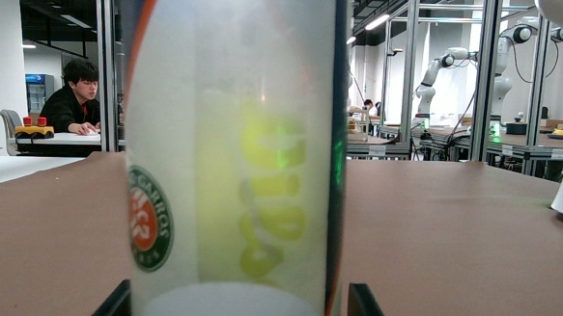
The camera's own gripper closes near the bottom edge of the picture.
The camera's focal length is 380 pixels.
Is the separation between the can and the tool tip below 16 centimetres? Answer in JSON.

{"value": true}

